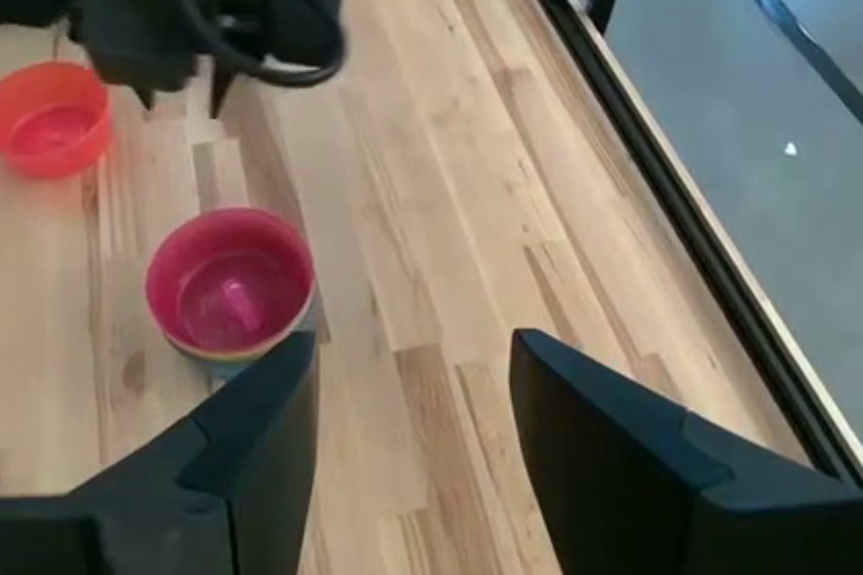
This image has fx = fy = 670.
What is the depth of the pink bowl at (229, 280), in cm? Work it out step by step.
True span ~ 12.1 cm
Opposite edges: (146, 283), (315, 283)
Span in the image = 315 - 146 = 169 px
Depth = focal length * true span / span in the image = 670 * 12.1 / 169 = 48.0 cm
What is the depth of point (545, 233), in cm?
59.8
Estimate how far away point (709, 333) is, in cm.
54.7
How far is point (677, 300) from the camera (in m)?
0.563
